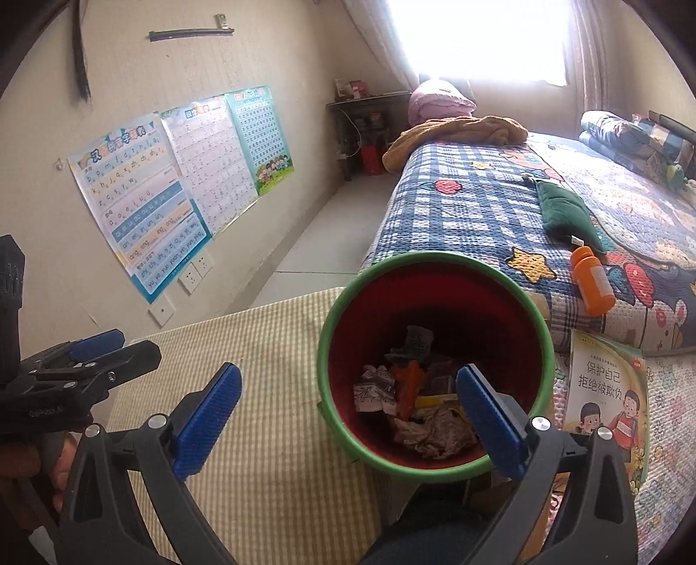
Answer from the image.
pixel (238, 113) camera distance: 1007 mm
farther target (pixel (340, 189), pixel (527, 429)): pixel (340, 189)
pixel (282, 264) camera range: 1452 mm
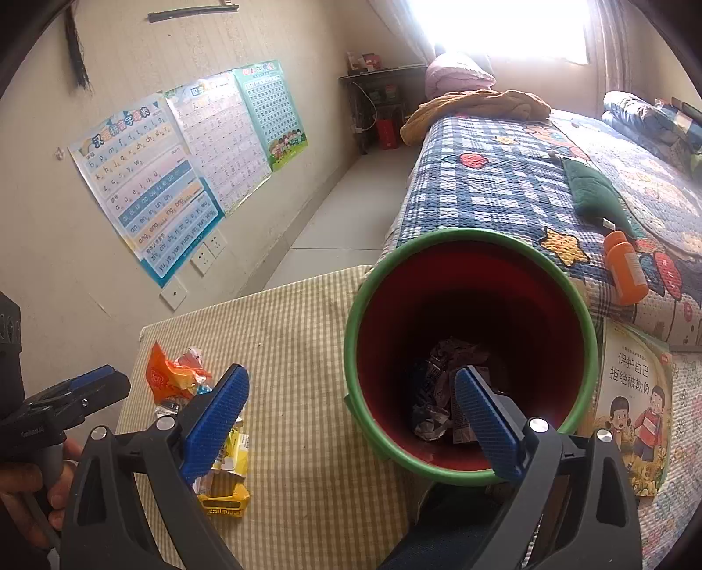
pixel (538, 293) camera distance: 254 mm
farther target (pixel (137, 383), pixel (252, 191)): pixel (252, 191)
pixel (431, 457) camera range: 215 mm
